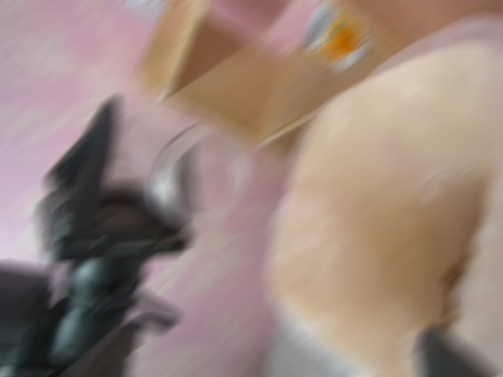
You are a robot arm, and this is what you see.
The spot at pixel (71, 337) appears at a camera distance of 250 mm.
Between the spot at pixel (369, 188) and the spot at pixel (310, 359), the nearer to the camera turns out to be the spot at pixel (369, 188).
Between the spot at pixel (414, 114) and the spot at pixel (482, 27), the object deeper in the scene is the spot at pixel (414, 114).
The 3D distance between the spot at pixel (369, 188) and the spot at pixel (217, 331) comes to 567 mm.
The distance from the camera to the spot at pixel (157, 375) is 700 mm.
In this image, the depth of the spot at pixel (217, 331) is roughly 755 mm.
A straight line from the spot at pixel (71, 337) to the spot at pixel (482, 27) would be 352 mm long.
